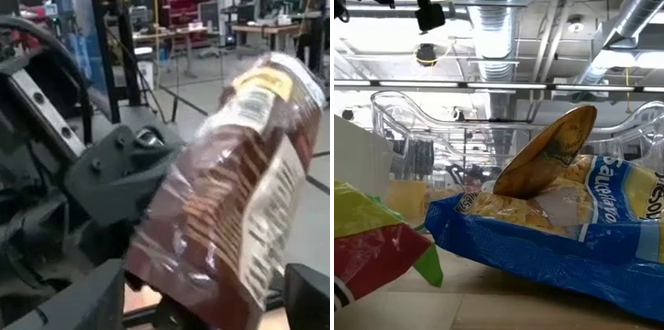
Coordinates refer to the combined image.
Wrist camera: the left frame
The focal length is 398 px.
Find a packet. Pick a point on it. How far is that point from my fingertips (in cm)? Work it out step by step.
Where the fingertips would meet: pixel (207, 278), depth ≈ 10.9 cm
Packet: pixel (242, 209), depth ≈ 12.3 cm
Forward = object depth - fingertip depth = 12.3 - 10.9 = 1.4 cm
Right of the fingertips ≈ 1.2 cm
Down from the fingertips ≈ -1.9 cm
Total distance = √(forward² + right² + down²) = √(1.4² + 1.2² + (-1.9)²) = 2.6 cm
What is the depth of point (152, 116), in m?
1.31
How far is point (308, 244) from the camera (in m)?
2.32
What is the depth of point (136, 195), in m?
0.18
